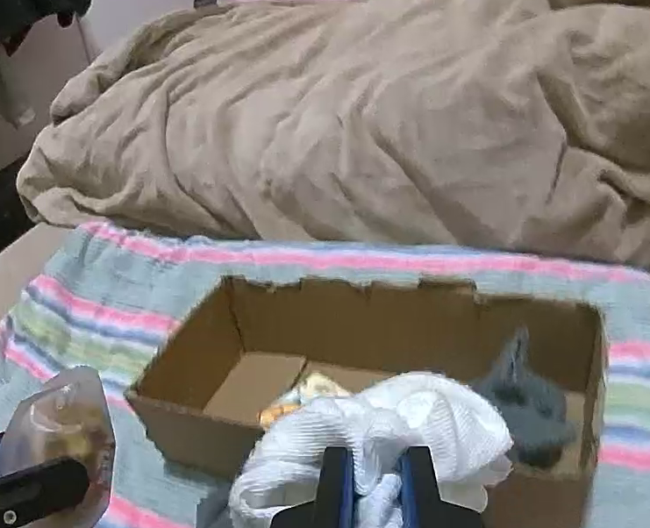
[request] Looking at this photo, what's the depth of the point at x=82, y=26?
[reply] Approximately 1.860 m
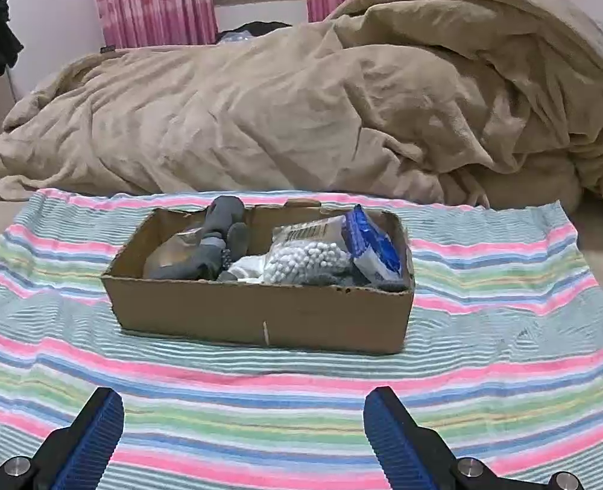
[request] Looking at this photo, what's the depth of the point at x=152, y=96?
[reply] Approximately 0.605 m
